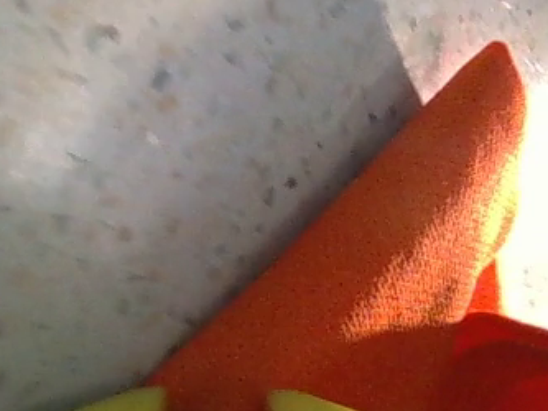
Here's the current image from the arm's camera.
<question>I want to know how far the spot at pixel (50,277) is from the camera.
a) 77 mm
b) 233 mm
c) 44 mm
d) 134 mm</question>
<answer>a</answer>
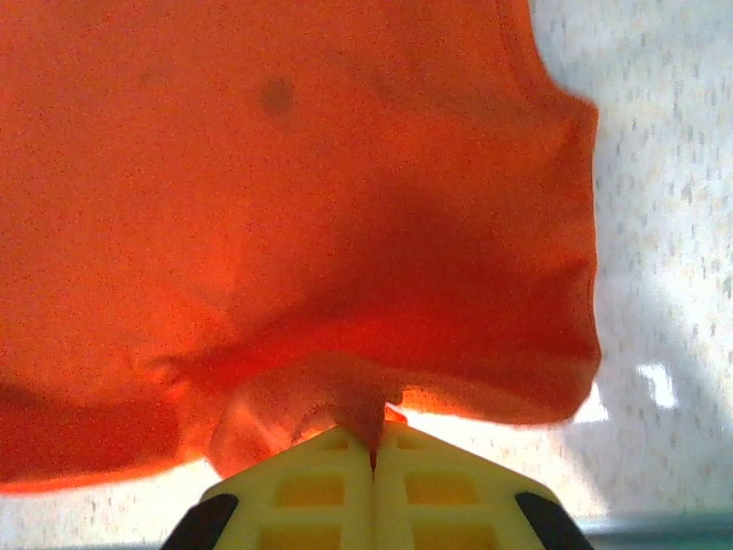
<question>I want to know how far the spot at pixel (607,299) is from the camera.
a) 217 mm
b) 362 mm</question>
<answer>a</answer>
